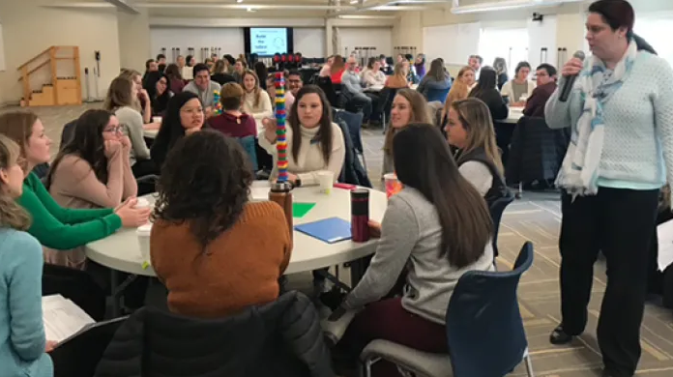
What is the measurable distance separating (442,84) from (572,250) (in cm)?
616

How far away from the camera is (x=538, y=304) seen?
3.44 meters

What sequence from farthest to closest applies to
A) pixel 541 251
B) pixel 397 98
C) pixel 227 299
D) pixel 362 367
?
1. pixel 541 251
2. pixel 397 98
3. pixel 362 367
4. pixel 227 299

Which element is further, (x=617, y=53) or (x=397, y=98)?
(x=397, y=98)

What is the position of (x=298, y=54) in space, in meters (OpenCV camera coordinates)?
(-0.96, -3.37, 15.99)

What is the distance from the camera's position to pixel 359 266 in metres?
2.82

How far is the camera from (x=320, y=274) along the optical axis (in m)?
3.61

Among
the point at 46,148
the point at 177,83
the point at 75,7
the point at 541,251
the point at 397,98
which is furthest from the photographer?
the point at 75,7

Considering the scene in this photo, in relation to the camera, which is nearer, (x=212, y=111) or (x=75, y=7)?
(x=212, y=111)

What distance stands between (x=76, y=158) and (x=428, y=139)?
1619 mm

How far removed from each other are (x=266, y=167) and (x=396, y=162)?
3.48 m

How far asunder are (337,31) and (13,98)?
369 inches

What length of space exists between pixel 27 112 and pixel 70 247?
0.63 meters

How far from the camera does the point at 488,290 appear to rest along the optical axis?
5.60 feet

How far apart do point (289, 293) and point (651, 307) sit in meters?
2.64

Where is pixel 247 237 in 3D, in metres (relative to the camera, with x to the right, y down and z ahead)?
(-0.24, 0.13, 1.68)

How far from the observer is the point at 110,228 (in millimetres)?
2311

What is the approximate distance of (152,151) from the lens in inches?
161

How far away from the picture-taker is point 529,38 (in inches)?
496

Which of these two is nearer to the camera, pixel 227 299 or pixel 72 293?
pixel 227 299

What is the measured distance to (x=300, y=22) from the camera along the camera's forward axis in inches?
774

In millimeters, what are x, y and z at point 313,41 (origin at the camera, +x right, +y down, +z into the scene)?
(-718, -4670, 20147)

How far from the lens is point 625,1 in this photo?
91.1 inches
